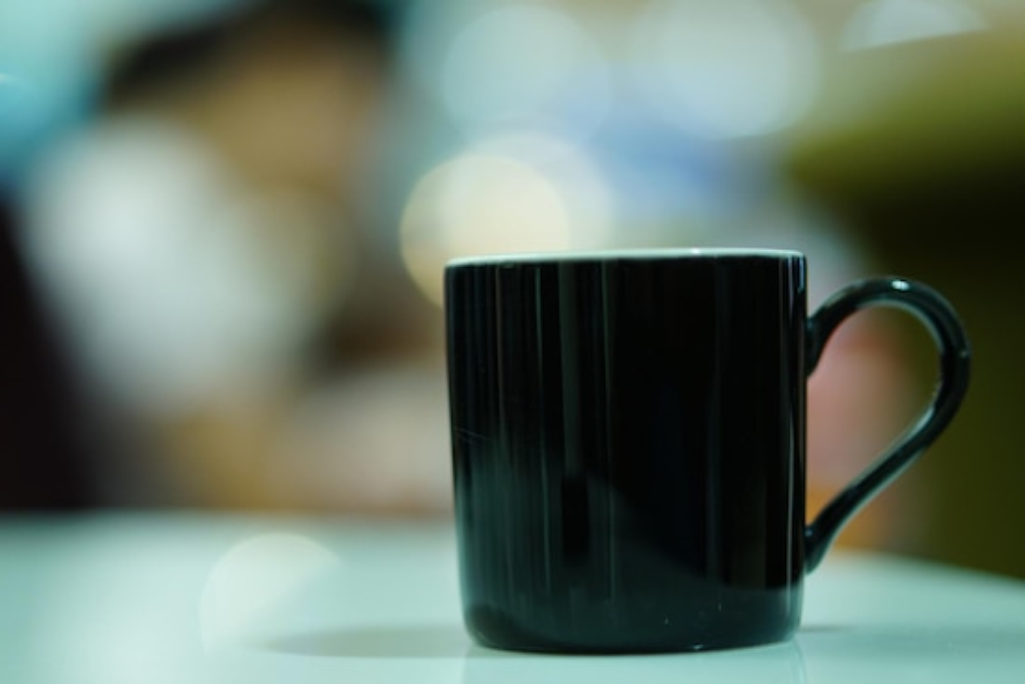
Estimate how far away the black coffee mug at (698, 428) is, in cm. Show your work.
Edges: (448, 386), (968, 386)
Actual span ≈ 10.5 cm
Span in the image = 968 − 448 = 520 px
Focal length ≈ 2780 px
Depth = focal length × actual span ÷ span in the image = 2780 × 10.5 ÷ 520 = 56.1 cm
